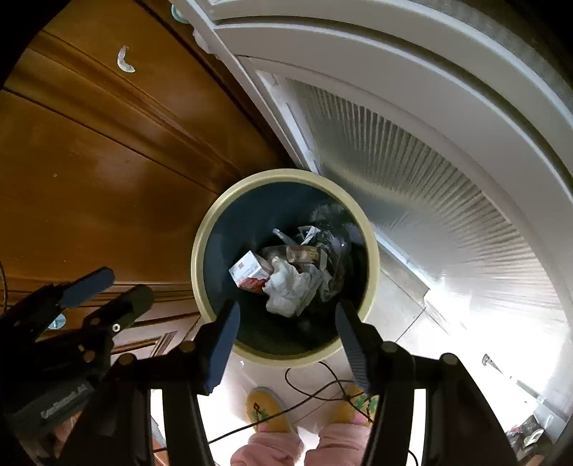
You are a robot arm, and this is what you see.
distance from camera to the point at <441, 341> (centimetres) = 36.6
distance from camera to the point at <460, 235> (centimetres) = 11.9
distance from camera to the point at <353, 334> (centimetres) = 8.8
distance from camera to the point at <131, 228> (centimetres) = 20.4
